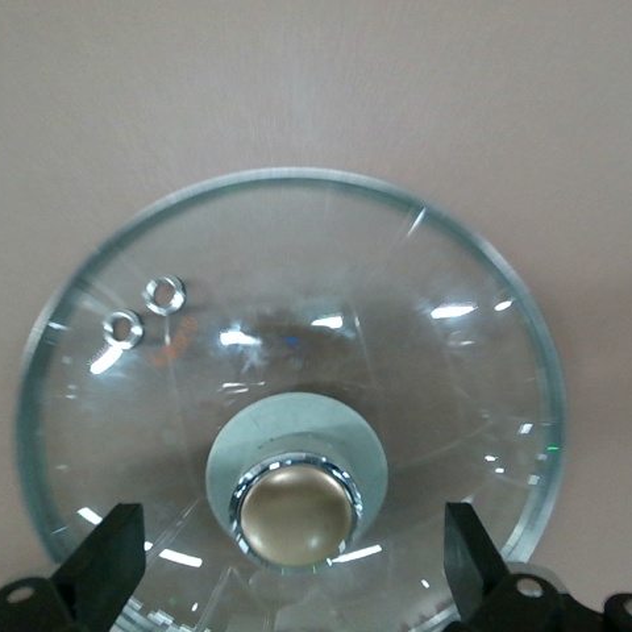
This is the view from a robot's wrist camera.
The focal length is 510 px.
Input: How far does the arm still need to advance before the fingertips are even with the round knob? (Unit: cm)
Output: 0.7
